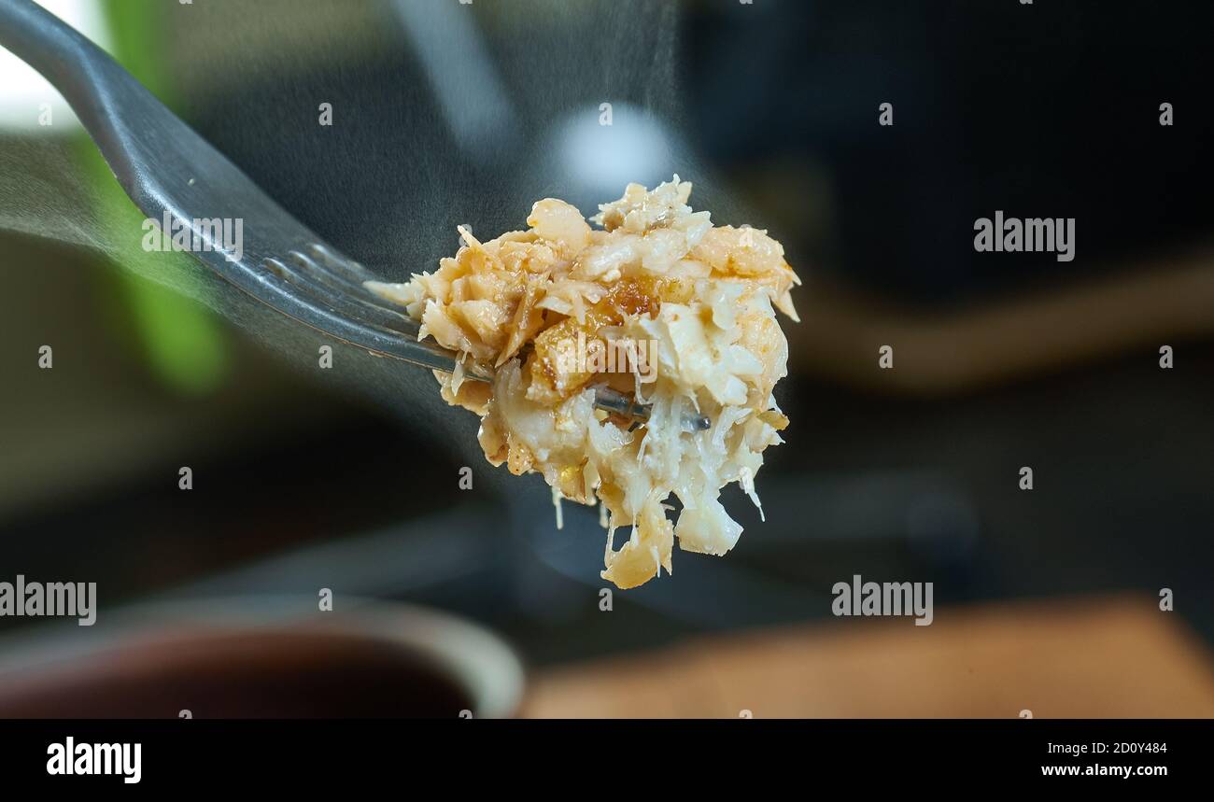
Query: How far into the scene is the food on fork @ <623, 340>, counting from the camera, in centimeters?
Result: 13.4 cm
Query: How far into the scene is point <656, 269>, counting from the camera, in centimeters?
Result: 13.6 cm
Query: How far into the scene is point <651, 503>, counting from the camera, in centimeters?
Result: 14.1 cm
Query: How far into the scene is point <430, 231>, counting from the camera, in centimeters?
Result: 18.5 cm
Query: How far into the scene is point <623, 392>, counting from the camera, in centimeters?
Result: 13.9 cm
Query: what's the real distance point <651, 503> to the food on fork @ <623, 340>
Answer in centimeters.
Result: 1.9 cm
